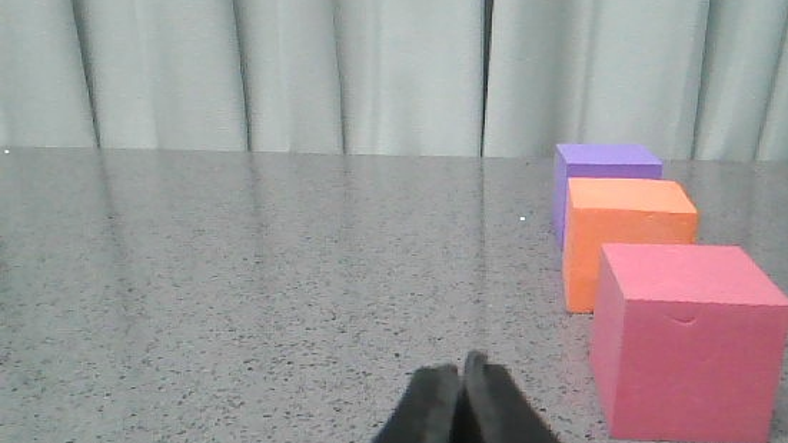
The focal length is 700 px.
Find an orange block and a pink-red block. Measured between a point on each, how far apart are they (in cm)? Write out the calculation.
Orange block: at (608, 210), depth ≈ 36.2 cm
Pink-red block: at (691, 317), depth ≈ 25.8 cm
Gap across the image ≈ 4.6 cm
Depth gap = 36.2 - 25.8 = 10.4 cm
Straight-line distance = √(gap across the image² + depth gap²) = √(4.6² + 10.4²) = 11.4 cm
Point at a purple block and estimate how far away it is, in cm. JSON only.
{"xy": [624, 160], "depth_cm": 46.2}
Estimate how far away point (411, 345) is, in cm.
35.1
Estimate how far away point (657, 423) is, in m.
0.272
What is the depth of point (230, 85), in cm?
70.4
